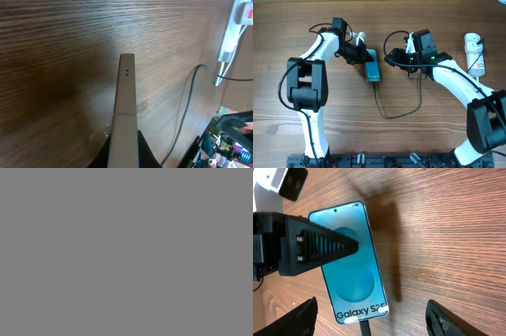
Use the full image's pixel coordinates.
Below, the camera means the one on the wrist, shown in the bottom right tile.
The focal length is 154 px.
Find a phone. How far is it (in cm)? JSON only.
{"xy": [356, 279], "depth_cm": 18.8}
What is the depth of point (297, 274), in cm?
16.3
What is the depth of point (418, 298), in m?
0.184
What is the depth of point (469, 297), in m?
0.148
